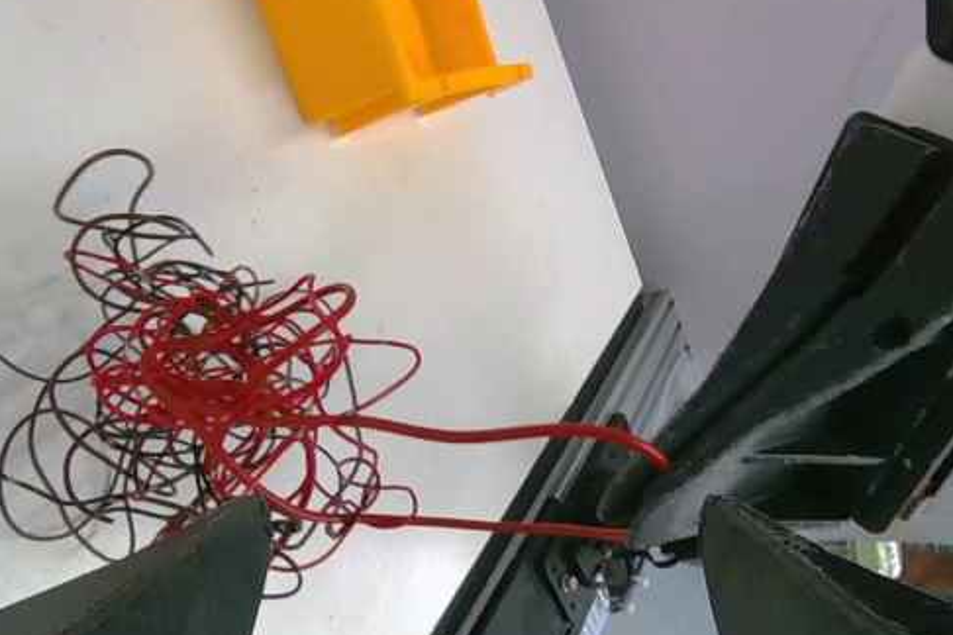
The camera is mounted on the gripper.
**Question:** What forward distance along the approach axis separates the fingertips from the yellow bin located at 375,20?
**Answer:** Close to 300 millimeters.

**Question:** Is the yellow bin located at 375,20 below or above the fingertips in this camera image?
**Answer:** In the camera image, the yellow bin located at 375,20 is above the fingertips.

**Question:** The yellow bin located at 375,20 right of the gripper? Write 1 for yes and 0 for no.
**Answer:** 0

